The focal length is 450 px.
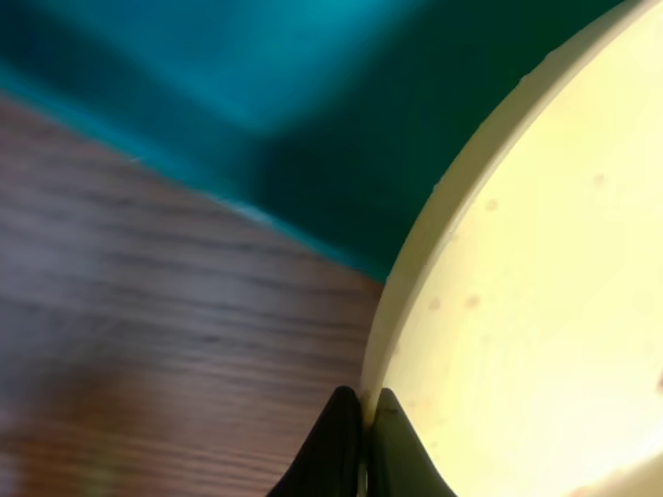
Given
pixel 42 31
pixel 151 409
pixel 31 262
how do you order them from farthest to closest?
pixel 151 409, pixel 31 262, pixel 42 31

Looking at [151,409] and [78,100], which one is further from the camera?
[151,409]

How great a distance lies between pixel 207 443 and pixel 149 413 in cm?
2.5

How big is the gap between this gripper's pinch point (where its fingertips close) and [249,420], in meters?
0.074

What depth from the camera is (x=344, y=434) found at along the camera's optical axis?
72mm

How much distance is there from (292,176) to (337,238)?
0.021m

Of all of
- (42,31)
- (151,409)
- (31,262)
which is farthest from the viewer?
(151,409)

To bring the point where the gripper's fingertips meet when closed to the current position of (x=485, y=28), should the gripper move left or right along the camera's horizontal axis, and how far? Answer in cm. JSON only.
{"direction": "right", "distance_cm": 3.3}

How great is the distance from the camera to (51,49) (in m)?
0.092

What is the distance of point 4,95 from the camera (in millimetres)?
95

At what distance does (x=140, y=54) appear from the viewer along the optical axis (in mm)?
98

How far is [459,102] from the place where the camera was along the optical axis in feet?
0.385

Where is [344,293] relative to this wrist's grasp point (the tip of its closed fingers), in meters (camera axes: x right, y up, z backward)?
(-0.001, 0.020, -0.043)

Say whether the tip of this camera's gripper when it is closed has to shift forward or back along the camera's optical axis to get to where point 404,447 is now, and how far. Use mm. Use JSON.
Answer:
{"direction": "back", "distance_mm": 29}

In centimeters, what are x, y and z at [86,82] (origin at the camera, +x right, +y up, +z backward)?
(-5.0, 3.4, -9.4)

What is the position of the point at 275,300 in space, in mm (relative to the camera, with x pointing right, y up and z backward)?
(-16, -15, -134)

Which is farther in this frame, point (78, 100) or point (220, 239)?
point (220, 239)

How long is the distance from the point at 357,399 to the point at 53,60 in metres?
0.090

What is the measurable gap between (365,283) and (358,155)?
0.133 ft

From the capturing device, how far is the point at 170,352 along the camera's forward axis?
0.134m

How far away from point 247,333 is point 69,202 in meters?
0.059

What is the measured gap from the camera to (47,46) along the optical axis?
0.092 meters

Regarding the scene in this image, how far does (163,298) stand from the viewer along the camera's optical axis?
0.125m

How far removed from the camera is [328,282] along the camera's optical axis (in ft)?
0.442

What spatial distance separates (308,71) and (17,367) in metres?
0.110

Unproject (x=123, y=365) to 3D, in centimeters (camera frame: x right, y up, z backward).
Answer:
(-6.0, -3.4, -13.3)
